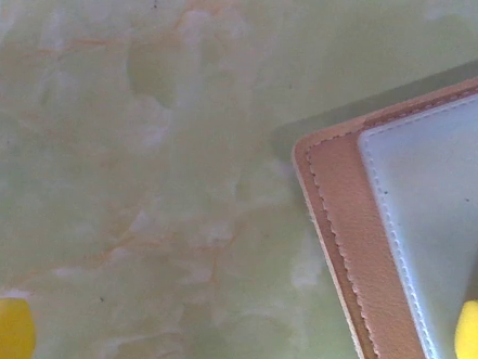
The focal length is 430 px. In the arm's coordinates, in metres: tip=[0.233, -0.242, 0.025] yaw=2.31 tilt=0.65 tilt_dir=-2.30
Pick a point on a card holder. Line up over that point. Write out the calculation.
Card holder: pixel (435, 195)
Spot straight below the gripper: (247, 286)
Error right in the image ≈ 0.046 m
Error up in the image ≈ 0.023 m
Image right, in the arm's axes = (cos(yaw), sin(yaw)) = (cos(2.31), sin(2.31)) = (-0.674, 0.739)
Image up, in the arm's axes = (-sin(yaw), cos(yaw)) = (-0.739, -0.674)
Move = error right × image right + error up × image up = 0.046 × (-0.674, 0.739) + 0.023 × (-0.739, -0.674) = (-0.048, 0.018) m
Target = tip + move = (0.233, -0.242) + (-0.048, 0.018) = (0.185, -0.224) m
Length of the move = √((-0.048)² + 0.018²) = 0.051 m
Lined up before the move (within 0.02 m)? 0.051 ≥ 0.02, so no
